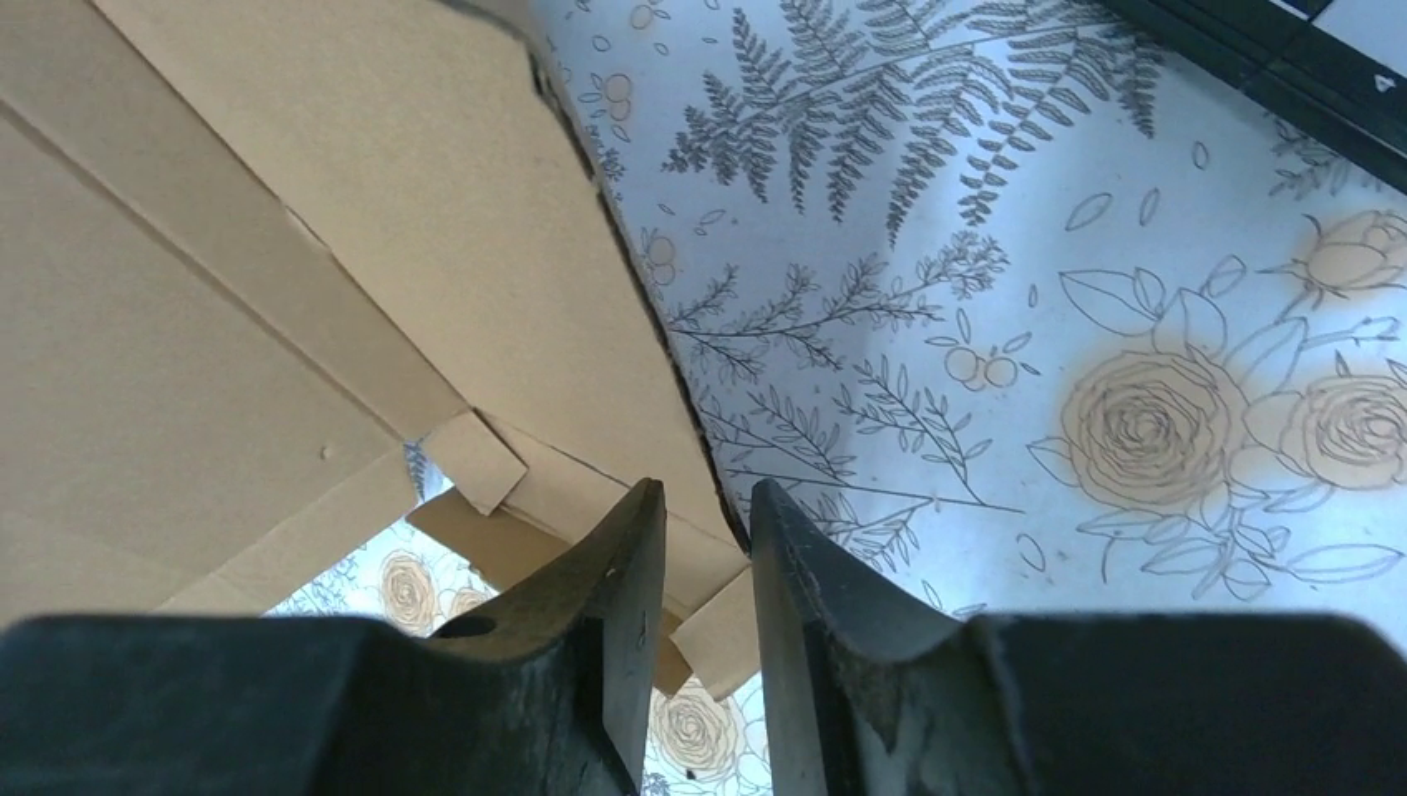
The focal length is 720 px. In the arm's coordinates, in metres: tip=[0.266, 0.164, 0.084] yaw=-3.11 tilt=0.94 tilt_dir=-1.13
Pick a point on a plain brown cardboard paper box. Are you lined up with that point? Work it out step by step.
Plain brown cardboard paper box: at (221, 390)
Spot straight below the gripper: (836, 455)
Offset right in the image ≈ -0.156 m
Offset up in the image ≈ 0.022 m
Image right, in the arm's axes = (cos(yaw), sin(yaw)) = (cos(-3.11), sin(-3.11)) = (-1.000, -0.032)
Image up, in the arm's axes = (-sin(yaw), cos(yaw)) = (0.032, -1.000)
Move = offset right * image right + offset up * image up = -0.156 * (-1.000, -0.032) + 0.022 * (0.032, -1.000) = (0.157, -0.017) m
Goal = tip + move = (0.266, 0.164) + (0.157, -0.017) = (0.423, 0.147) m
Length of the move = sqrt(0.157^2 + (-0.017)^2) = 0.158 m
Lined up (within 0.02 m)? 0.158 >= 0.02, so no
